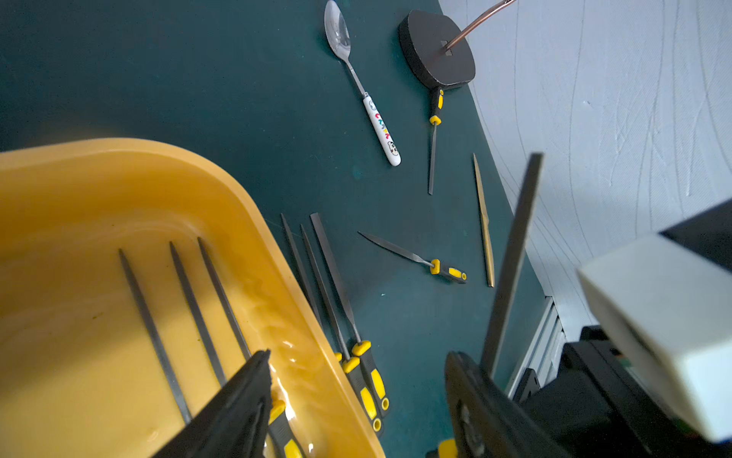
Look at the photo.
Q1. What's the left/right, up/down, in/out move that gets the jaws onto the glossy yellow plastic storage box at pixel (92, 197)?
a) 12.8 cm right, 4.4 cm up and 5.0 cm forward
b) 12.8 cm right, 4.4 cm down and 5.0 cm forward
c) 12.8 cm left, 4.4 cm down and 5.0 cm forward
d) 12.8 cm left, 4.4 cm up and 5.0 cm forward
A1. d)

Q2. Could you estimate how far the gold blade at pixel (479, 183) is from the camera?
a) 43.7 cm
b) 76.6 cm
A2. a)

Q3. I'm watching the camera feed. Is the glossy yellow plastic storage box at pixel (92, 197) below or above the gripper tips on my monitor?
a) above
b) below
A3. a)

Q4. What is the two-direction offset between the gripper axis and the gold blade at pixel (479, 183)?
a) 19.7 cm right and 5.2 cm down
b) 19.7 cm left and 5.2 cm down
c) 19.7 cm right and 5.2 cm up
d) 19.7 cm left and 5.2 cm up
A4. a)

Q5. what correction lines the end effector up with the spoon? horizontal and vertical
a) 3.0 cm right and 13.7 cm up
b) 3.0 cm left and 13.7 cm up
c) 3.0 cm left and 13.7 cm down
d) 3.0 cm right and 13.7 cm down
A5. b)

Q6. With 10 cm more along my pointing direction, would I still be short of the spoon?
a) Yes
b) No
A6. a)

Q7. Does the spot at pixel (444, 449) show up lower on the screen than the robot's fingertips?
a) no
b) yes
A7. b)

